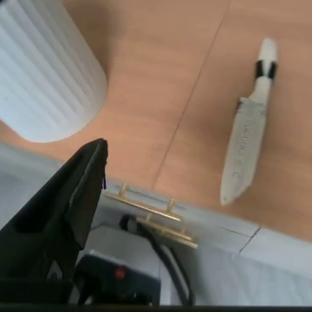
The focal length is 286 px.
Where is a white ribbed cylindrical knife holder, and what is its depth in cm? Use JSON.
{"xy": [15, 65], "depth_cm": 29.1}
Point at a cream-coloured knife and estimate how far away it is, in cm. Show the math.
Pixel: (250, 127)
Edges: (234, 119), (264, 126)
Apparent size = √((264 − 234)² + (126 − 119)²) = 31 px
True size ≈ 4.3 cm
Distance from the camera = focal length × true size / apparent size = 286 × 4.3 / 31 = 39.7 cm
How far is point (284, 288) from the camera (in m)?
1.00
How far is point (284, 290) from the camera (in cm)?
100.2
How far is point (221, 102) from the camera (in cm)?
42.2
